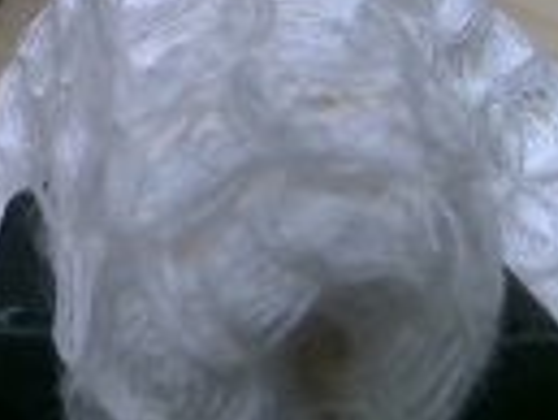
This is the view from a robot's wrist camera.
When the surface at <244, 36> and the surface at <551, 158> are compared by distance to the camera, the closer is the surface at <244, 36>.
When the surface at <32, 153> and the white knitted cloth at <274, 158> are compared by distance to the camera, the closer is the white knitted cloth at <274, 158>.
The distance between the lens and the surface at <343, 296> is 0.07 meters.
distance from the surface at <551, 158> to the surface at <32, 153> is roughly 0.05 meters
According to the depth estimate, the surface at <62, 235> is 0.08 meters from the camera.
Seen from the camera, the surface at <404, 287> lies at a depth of 0.07 meters.
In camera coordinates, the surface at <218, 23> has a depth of 0.08 meters.
